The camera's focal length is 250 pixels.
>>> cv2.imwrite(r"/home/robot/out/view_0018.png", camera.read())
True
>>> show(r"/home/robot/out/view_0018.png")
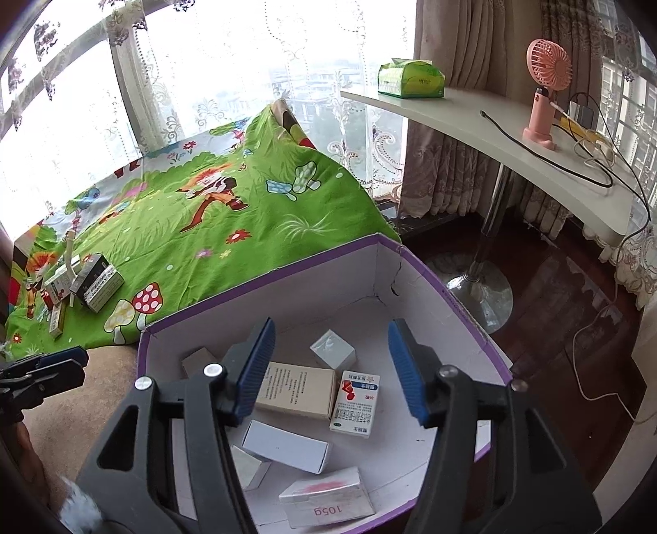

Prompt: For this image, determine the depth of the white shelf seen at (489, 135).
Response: Around 288 mm.

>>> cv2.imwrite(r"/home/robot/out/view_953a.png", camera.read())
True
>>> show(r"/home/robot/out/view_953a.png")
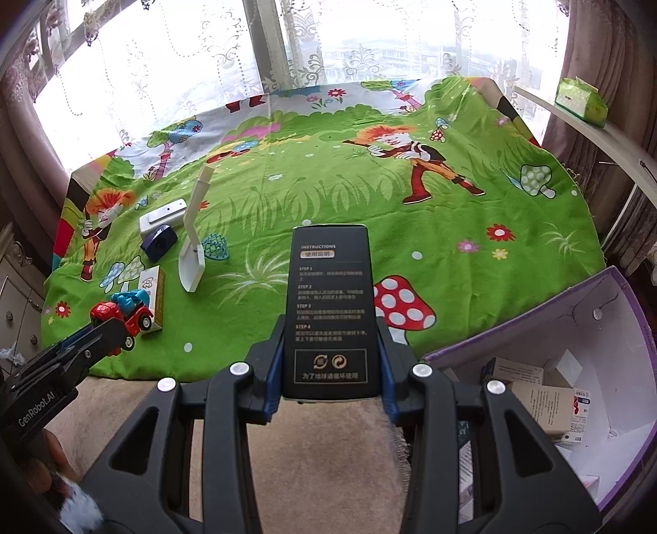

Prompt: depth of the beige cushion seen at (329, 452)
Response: Approximately 110 mm.

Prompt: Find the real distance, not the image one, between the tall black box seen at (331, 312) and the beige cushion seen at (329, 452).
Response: I'd say 88 mm.

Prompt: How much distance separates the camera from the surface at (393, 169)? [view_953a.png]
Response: 328 mm, roughly.

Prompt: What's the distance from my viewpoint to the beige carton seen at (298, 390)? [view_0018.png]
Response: Looks like 225 mm.

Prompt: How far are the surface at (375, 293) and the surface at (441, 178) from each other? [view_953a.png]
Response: Roughly 199 mm.

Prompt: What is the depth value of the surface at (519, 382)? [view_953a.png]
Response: 176 mm, roughly.

